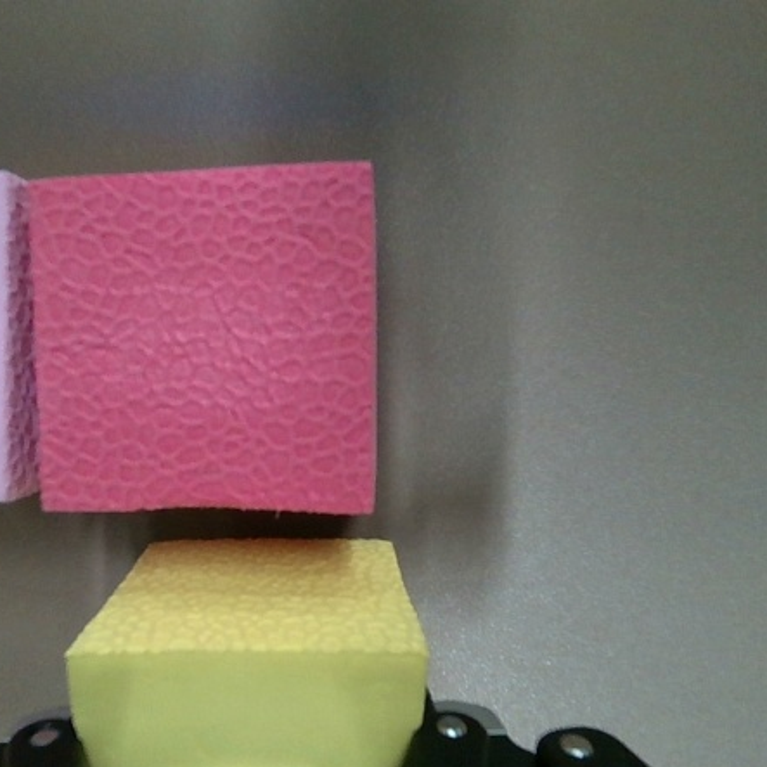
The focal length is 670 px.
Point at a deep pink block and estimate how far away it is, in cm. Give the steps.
Location: (205, 298)
Opposite edges: (35, 338), (374, 338)
Size in the image = 374 - 35 = 339 px
Physical size: about 6.2 cm
Depth = focal length * physical size / size in the image = 670 * 6.2 / 339 = 12.3 cm
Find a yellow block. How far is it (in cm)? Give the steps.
Location: (246, 683)
Opposite edges: (70, 685), (425, 685)
Size in the image = 425 - 70 = 355 px
Physical size: about 5.7 cm
Depth = focal length * physical size / size in the image = 670 * 5.7 / 355 = 10.8 cm
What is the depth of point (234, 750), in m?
0.105
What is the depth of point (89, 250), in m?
0.122
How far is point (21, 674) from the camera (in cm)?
18.5
